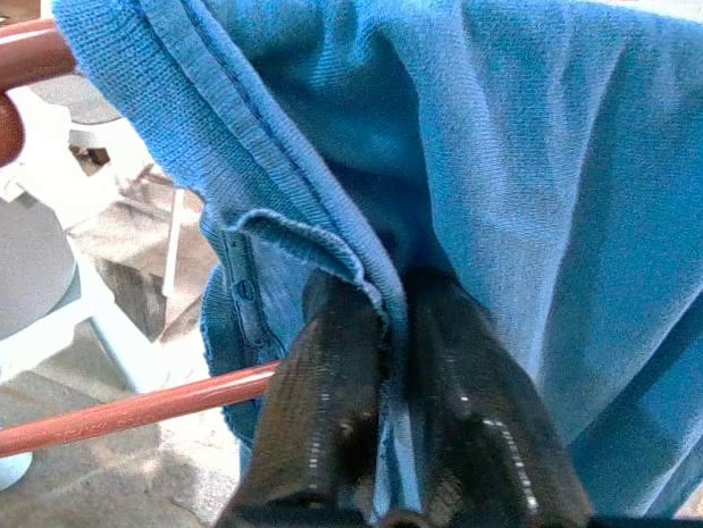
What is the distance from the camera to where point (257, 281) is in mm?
106

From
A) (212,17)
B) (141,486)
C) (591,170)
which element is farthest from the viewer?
(141,486)

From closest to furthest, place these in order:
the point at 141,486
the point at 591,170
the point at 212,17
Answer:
the point at 212,17
the point at 591,170
the point at 141,486

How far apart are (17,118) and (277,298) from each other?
0.059m

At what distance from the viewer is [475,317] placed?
0.235ft

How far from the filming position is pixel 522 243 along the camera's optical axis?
0.087m

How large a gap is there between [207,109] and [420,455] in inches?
2.38

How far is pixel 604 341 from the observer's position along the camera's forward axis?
113 mm

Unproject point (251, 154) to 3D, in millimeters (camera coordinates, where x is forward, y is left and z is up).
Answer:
(70, 15, 17)

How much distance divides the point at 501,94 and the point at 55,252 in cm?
77.8

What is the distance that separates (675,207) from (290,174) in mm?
80

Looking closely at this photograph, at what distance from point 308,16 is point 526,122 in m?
0.040

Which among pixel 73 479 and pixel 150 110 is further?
pixel 73 479

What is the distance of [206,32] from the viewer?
6.4 centimetres

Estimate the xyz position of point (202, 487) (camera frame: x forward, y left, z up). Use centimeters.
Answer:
(80.3, 25.8, -38.8)

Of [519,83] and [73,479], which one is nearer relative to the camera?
[519,83]

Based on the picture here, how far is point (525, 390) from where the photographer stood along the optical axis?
0.204 ft

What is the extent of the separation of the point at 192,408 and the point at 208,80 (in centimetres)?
8.2

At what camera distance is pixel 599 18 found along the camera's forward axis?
7.5cm

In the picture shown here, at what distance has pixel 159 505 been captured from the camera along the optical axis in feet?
2.585

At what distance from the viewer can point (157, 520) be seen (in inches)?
30.54

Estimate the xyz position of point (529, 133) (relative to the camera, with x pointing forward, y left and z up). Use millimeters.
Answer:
(80, -31, 23)

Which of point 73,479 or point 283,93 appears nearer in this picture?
point 283,93
